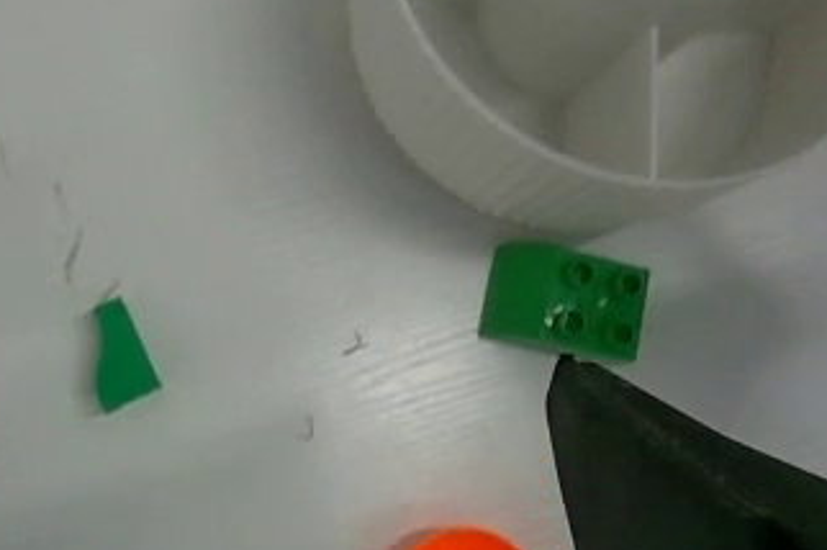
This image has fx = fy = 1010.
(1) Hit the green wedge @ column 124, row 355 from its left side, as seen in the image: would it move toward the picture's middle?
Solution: yes
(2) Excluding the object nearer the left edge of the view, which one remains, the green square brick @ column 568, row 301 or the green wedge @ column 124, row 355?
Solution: the green square brick
